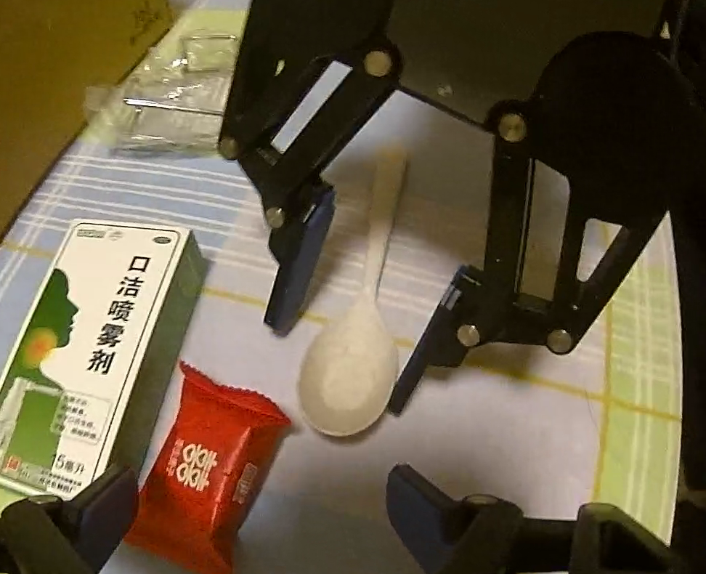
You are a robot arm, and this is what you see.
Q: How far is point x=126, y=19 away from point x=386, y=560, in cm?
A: approx 30.4 centimeters
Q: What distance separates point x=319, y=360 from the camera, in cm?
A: Its depth is about 19.7 centimeters.
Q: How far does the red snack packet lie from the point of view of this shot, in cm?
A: Maybe 15.4 centimeters.
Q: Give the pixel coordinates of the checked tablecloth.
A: x=493, y=433
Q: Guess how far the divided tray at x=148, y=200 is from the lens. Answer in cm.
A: There isn't a divided tray in this view.
